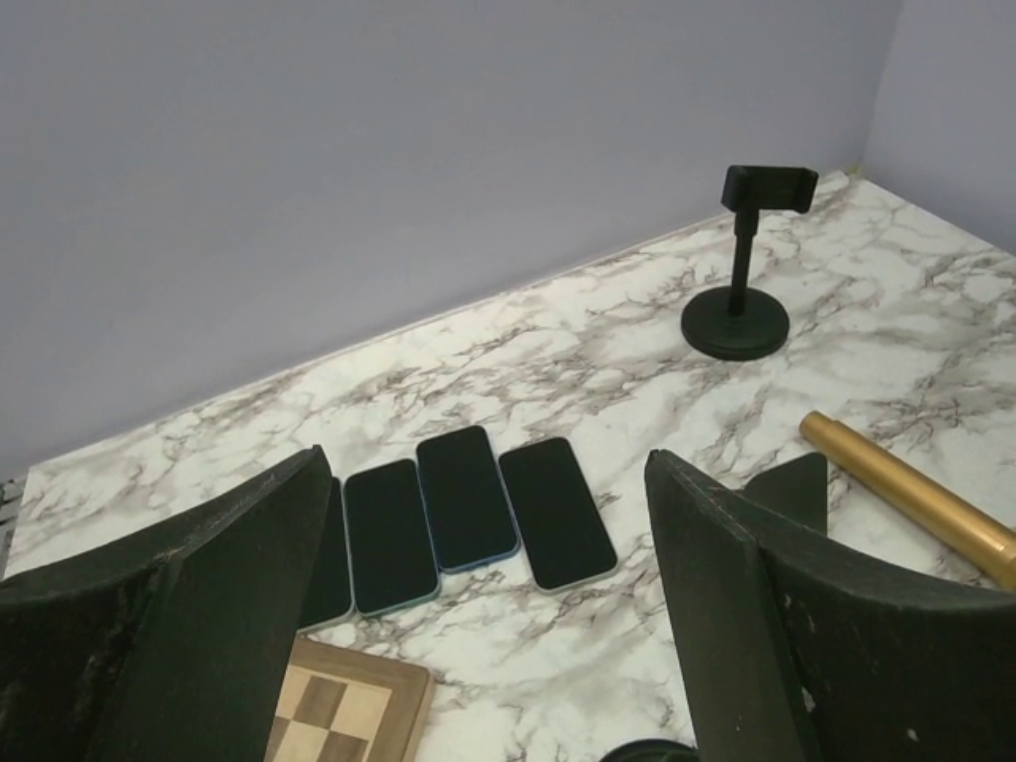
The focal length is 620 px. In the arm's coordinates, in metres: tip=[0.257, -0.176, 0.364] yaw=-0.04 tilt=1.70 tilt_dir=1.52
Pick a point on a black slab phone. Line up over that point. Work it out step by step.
Black slab phone: at (392, 564)
Spot straight below the gripper: below the picture
Error right in the picture ≈ -0.136 m
Error up in the picture ≈ 0.184 m
Picture right, in the arm's axes = (cos(yaw), sin(yaw)) = (cos(-0.04), sin(-0.04)) = (0.999, -0.040)
Picture up, in the arm's axes = (-sin(yaw), cos(yaw)) = (0.040, 0.999)
Move = error right × picture right + error up × picture up = -0.136 × (0.999, -0.040) + 0.184 × (0.040, 0.999) = (-0.129, 0.189) m
Target = tip + move = (0.257, -0.176) + (-0.129, 0.189) = (0.128, 0.013) m
Length of the move = √((-0.129)² + 0.189²) = 0.229 m
Lined up already (within 0.02 m)? 0.229 ≥ 0.02, so no
